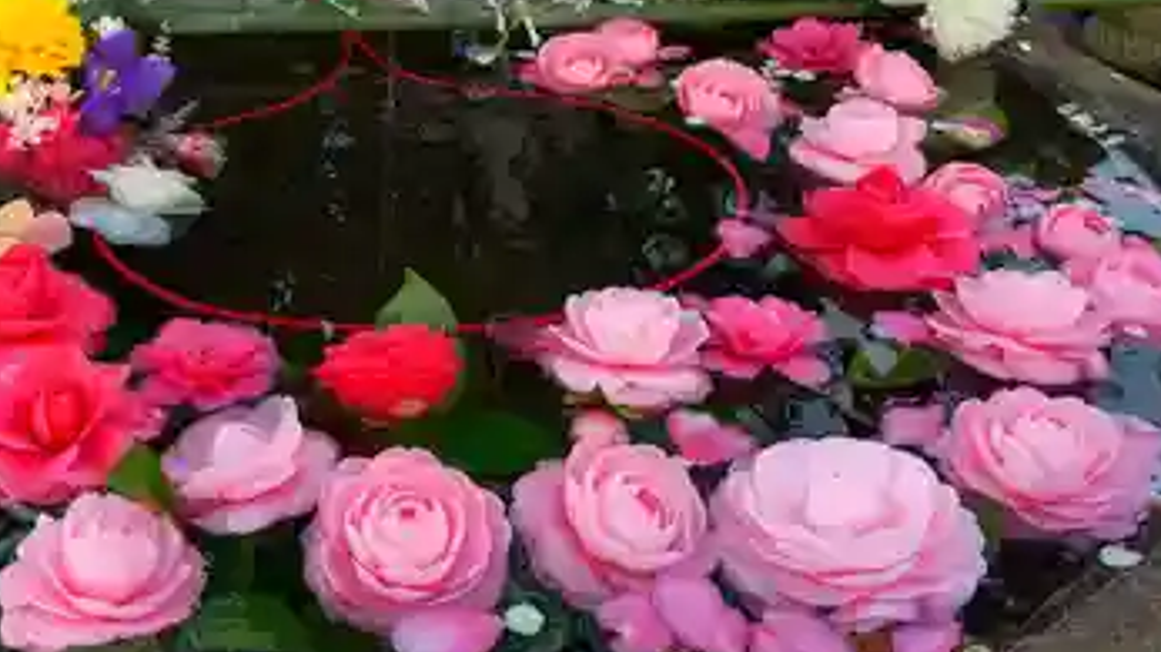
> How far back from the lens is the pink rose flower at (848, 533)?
Approximately 1.037 meters.
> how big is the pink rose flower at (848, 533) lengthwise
Best guess, 0.111 meters.
